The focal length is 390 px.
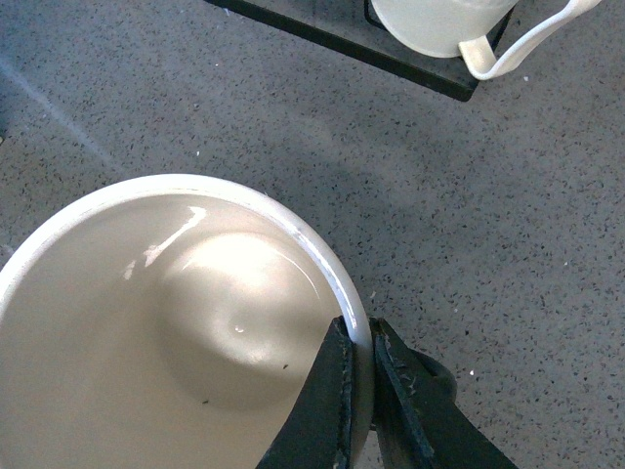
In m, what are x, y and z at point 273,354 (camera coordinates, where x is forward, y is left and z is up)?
(0.154, 0.015, -0.045)

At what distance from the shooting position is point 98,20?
0.315m

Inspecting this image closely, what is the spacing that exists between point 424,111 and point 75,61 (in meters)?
0.272

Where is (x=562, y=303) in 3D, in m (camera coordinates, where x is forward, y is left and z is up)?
(0.234, -0.152, -0.039)

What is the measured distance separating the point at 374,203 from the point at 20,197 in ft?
0.802

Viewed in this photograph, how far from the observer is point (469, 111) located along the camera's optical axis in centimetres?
27.7

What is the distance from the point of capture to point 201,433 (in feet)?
0.469

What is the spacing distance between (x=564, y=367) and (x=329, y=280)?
0.669 ft

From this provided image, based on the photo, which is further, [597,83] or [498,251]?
[597,83]

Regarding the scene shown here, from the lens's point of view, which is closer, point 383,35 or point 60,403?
point 60,403

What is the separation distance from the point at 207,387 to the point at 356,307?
0.091 metres

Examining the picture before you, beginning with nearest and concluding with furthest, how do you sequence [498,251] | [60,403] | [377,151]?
[60,403] → [498,251] → [377,151]

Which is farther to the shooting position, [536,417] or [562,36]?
[562,36]

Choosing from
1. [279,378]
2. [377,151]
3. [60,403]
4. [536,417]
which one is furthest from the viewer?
[377,151]

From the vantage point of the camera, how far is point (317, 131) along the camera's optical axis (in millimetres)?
276

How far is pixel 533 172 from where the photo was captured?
26.1 centimetres

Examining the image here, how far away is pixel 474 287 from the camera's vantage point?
0.239 meters

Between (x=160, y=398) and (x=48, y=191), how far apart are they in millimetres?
201

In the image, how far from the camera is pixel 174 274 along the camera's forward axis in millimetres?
152

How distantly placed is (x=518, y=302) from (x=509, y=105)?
14.3cm

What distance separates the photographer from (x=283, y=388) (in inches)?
5.98

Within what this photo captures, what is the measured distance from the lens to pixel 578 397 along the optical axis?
0.718ft

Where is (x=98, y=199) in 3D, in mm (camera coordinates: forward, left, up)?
(93, 52, 10)
